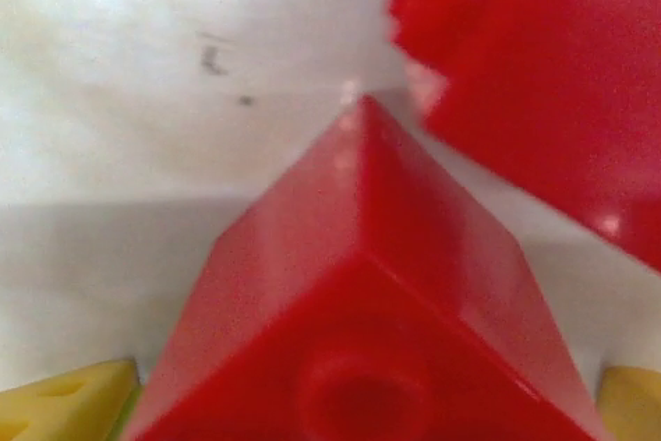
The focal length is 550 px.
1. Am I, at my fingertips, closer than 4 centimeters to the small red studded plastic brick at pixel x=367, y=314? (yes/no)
No
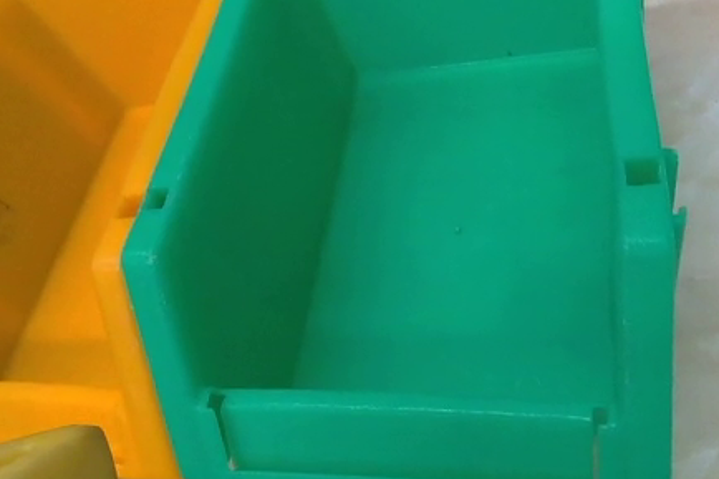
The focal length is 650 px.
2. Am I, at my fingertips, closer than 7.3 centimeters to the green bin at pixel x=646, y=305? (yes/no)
Yes
